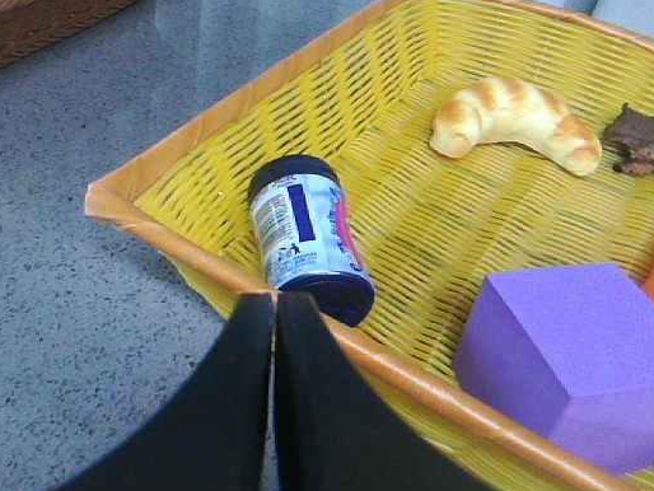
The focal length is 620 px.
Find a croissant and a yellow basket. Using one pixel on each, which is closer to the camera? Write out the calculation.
Croissant: pixel (500, 108), depth ≈ 41.7 cm
Yellow basket: pixel (438, 223), depth ≈ 36.9 cm
Compare the depths: 36.9 < 41.7
Closer: yellow basket
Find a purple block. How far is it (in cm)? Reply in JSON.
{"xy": [568, 347], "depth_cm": 22.8}
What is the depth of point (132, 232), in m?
0.239
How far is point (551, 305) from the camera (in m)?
0.245
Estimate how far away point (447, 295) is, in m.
0.326
